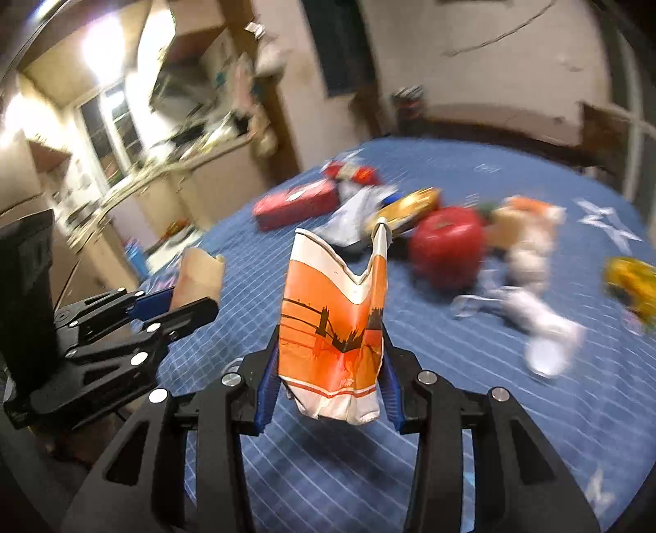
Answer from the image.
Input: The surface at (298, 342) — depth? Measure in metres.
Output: 0.097 m
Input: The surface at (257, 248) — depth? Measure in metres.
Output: 0.361 m
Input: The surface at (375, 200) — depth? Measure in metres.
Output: 0.323 m
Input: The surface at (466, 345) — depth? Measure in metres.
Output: 0.177 m
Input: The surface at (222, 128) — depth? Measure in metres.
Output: 1.320 m
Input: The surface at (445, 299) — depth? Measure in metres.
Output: 0.217 m
